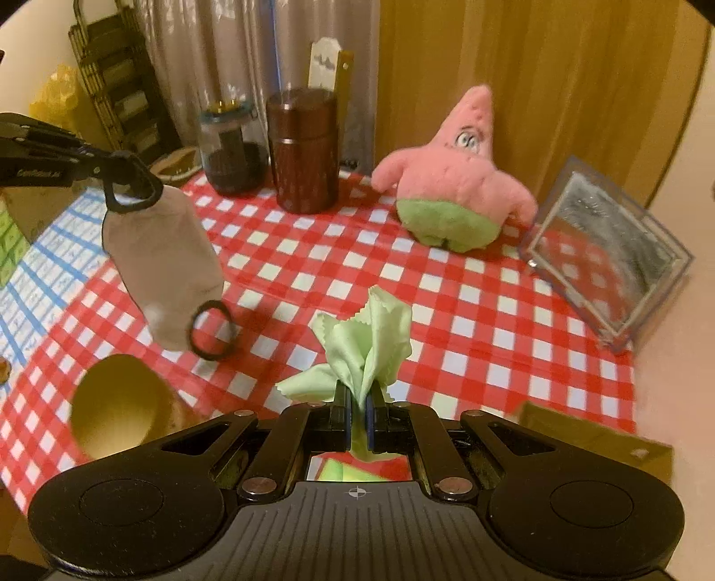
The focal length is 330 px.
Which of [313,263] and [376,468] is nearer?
[376,468]

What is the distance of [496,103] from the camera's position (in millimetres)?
410

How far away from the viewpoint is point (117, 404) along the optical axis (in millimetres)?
182

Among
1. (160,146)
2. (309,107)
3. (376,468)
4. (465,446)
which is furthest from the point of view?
(160,146)

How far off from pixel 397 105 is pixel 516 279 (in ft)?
1.112

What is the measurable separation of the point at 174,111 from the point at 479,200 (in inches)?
84.15

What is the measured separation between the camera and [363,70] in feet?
3.678

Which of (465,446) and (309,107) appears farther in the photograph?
(309,107)

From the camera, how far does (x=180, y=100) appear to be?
1.555 meters

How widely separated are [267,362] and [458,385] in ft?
0.693

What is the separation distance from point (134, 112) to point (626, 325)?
8.231 ft

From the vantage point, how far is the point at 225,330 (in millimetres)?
388

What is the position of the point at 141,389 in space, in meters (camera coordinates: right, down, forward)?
(-0.149, 0.056, 0.193)

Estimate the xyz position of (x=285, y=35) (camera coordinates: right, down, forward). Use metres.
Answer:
(-0.319, -1.222, 1.105)

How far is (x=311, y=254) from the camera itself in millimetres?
473

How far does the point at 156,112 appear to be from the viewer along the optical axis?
1.664 m

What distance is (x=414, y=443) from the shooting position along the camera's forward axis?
0.272 feet

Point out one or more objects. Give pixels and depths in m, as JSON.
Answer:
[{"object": "red checked tablecloth", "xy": [447, 322], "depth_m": 0.395}, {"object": "white face mask", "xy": [163, 268], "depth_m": 0.262}, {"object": "yellow snack bag", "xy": [116, 407], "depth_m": 0.181}, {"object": "crumpled pale green cloth", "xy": [367, 340], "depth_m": 0.141}]
